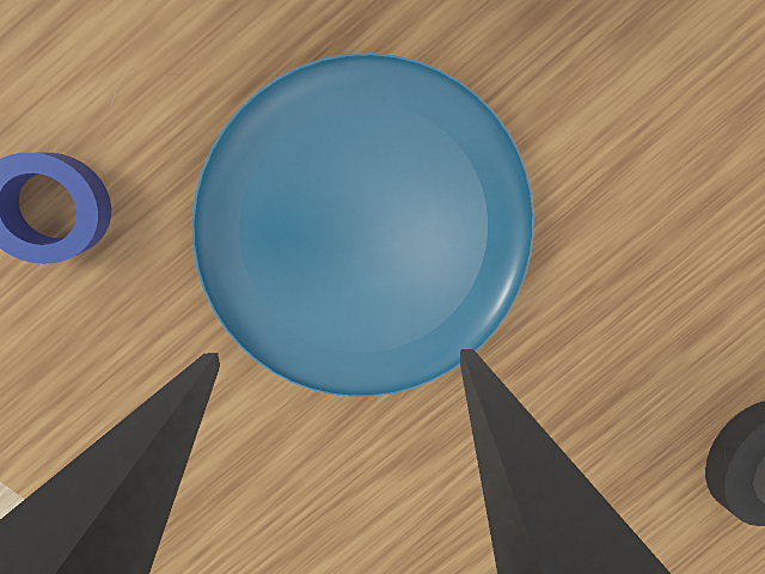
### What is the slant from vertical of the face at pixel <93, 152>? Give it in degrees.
90 degrees.

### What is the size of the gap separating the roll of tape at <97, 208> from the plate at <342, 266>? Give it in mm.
40 mm.

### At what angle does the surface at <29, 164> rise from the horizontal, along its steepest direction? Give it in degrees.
0 degrees.

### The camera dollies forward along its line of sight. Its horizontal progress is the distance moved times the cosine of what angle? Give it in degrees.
72 degrees.

